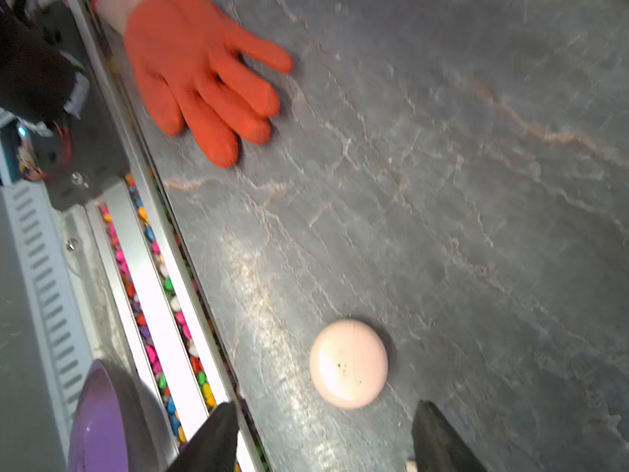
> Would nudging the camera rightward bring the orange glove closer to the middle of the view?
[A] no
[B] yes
[A]
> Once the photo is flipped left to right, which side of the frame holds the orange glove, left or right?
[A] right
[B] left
[A]
